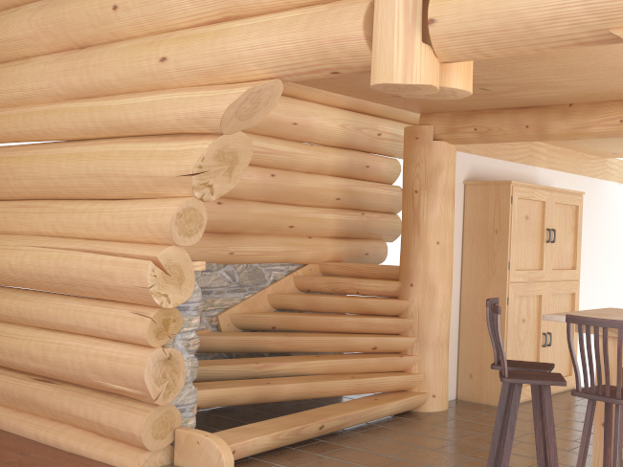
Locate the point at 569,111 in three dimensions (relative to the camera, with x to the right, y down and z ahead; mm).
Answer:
(2353, -1112, 7589)

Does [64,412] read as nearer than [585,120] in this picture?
Yes

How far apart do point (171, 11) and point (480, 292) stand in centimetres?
464

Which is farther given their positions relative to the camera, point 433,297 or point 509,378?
point 433,297

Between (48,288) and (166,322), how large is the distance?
1.37 meters

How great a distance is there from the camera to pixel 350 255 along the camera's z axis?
9.70 metres

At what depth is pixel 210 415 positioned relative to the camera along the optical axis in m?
8.10

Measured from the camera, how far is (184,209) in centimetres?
617

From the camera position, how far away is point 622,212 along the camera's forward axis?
12645mm

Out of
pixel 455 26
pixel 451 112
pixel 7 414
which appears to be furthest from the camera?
pixel 451 112

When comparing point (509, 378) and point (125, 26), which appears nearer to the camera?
point (509, 378)

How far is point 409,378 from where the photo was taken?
8384 mm

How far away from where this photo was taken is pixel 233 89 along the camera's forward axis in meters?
5.71

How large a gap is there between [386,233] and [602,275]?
393 cm

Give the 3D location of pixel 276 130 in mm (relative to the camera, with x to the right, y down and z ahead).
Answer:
(-359, -1055, 8749)

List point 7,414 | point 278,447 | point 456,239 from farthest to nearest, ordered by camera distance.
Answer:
point 456,239, point 7,414, point 278,447

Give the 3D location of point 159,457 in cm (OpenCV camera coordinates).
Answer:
(-111, 165, 632)

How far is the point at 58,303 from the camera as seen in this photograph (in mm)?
6992

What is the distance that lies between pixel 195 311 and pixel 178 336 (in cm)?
24

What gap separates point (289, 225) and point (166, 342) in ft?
9.52

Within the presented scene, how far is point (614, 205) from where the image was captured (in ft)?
40.7

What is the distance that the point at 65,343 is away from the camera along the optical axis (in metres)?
6.88

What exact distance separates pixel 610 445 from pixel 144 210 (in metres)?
3.65
